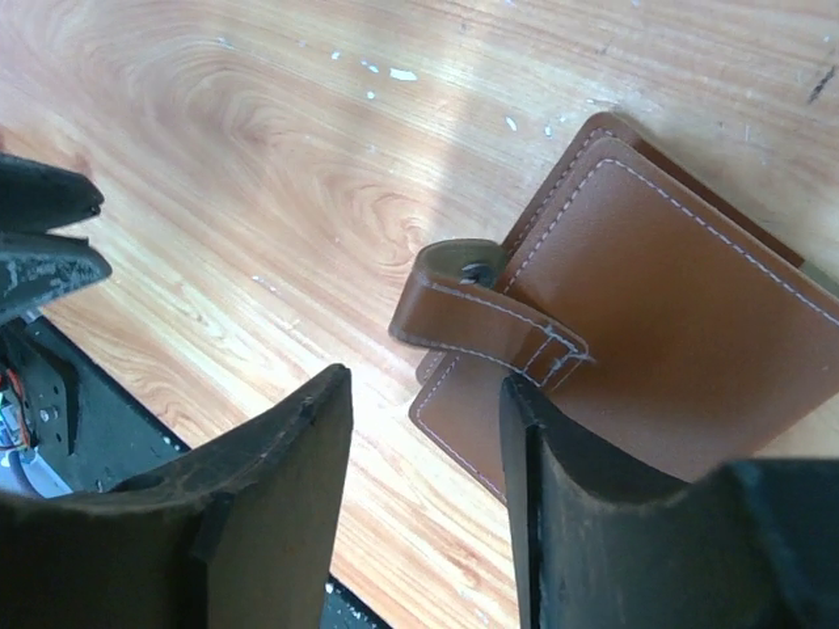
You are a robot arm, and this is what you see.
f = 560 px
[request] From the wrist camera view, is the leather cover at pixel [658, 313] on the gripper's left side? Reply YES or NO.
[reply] NO
